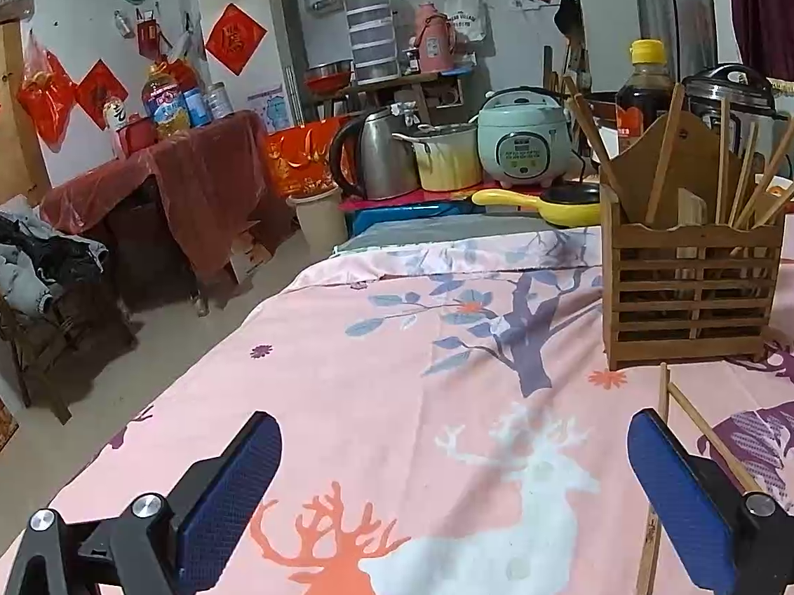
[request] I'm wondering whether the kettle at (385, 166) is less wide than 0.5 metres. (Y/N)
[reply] Y
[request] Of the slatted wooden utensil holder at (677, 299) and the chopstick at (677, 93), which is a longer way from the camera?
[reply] The slatted wooden utensil holder is further away.
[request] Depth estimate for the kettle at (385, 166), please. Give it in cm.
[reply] 101.2 centimetres.
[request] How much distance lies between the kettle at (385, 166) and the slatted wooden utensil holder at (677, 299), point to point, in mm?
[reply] Around 850 millimetres.
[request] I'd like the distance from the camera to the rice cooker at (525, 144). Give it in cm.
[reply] Looks like 88.5 centimetres.
